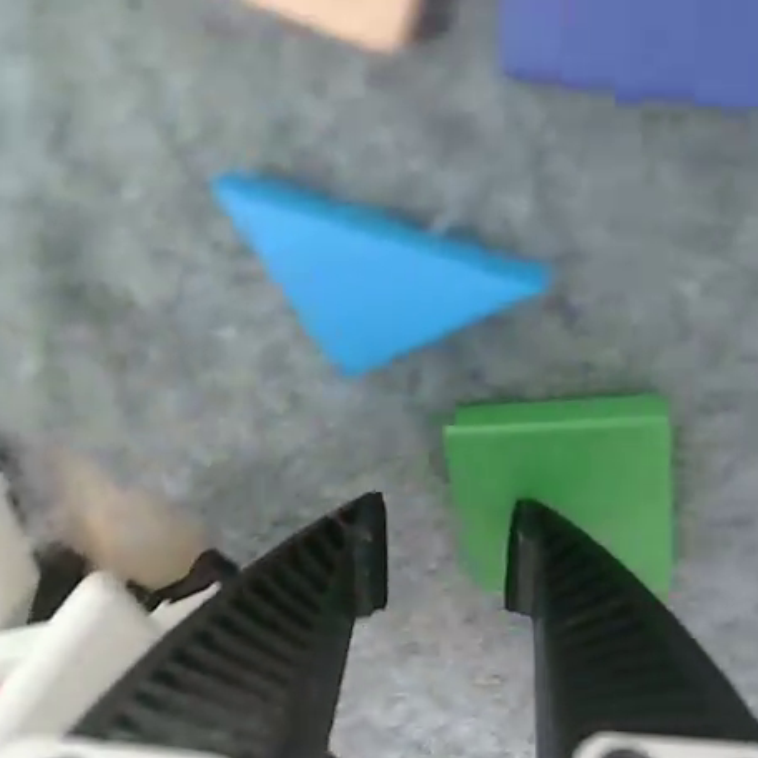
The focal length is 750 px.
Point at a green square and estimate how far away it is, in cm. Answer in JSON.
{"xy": [566, 474], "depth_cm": 11.9}
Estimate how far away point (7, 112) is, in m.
0.111
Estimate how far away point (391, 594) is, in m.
0.144
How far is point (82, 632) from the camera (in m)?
0.116
